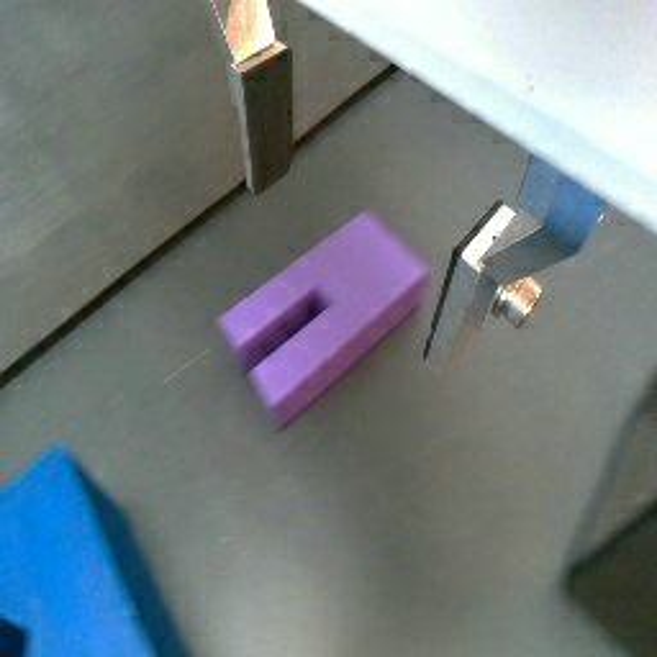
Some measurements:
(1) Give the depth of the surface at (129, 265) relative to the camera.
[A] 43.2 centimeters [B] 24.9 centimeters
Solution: B
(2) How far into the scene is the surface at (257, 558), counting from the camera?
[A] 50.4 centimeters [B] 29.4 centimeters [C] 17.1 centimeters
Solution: C
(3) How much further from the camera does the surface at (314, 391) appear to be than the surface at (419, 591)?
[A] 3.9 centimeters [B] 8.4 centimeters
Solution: A
